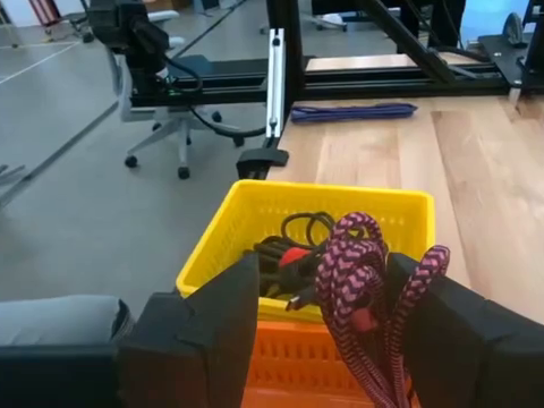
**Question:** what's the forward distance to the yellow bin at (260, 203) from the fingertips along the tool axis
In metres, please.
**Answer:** Something like 0.186 metres.

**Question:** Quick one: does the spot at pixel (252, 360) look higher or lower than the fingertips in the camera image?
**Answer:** In the camera image, the spot at pixel (252, 360) appears lower than the fingertips.

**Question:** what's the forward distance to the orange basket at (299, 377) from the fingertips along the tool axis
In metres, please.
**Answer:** Something like 0.070 metres.

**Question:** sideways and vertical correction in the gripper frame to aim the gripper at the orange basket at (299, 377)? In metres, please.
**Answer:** It's 0.005 metres to the left and 0.114 metres down.

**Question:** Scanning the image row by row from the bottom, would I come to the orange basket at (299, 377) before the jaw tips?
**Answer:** Yes.

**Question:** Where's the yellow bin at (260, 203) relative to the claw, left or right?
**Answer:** From what I can see, left.

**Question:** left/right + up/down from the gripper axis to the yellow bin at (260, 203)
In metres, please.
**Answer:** The sideways and vertical offset from the gripper's axis to the yellow bin at (260, 203) is 0.036 metres to the left and 0.047 metres down.

